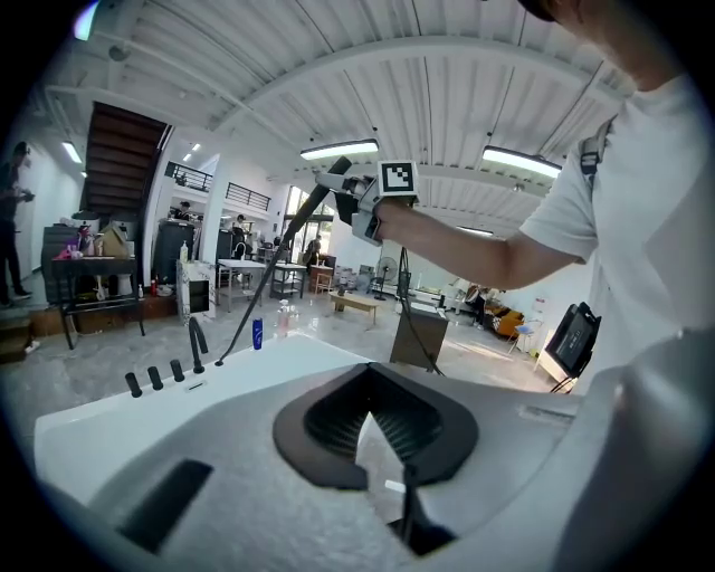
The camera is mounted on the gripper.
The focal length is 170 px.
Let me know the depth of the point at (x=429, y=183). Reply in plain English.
2.97 metres, roughly.
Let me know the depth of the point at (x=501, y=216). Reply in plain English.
3.35 metres, roughly.
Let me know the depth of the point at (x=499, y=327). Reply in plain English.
3.34 metres, roughly.
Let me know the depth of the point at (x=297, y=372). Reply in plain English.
0.79 metres, roughly.
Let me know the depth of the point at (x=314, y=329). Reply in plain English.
2.58 metres, roughly.
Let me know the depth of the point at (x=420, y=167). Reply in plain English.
2.40 metres, roughly.
